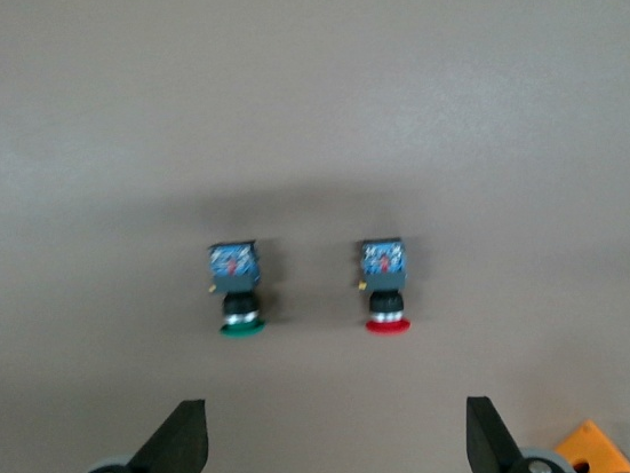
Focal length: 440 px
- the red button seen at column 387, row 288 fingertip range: 20 centimeters.
